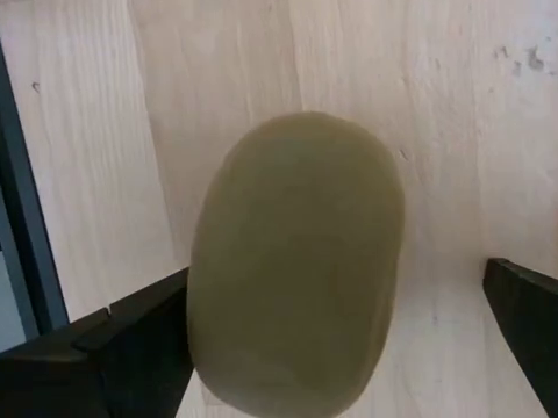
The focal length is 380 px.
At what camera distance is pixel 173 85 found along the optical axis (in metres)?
0.108

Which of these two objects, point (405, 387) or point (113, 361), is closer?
point (113, 361)

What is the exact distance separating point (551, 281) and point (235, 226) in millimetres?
74

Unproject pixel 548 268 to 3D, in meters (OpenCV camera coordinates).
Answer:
(0.075, 0.017, 0.098)

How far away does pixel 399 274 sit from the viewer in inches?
4.20

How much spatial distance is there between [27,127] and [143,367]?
87 millimetres

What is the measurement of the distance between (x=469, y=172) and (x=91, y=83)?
0.358 feet

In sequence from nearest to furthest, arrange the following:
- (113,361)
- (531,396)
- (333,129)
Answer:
(113,361) → (333,129) → (531,396)

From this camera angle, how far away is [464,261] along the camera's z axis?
0.102m

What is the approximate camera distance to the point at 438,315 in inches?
4.21

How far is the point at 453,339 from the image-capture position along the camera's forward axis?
0.107 m

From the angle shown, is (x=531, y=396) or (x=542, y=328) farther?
(x=531, y=396)

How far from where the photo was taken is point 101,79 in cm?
11.2

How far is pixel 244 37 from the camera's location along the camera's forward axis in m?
0.101

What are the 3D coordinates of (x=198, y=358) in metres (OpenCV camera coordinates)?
(-0.017, 0.032, 0.081)

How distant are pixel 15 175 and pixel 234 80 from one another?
0.253 ft

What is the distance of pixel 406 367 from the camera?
11.2 centimetres
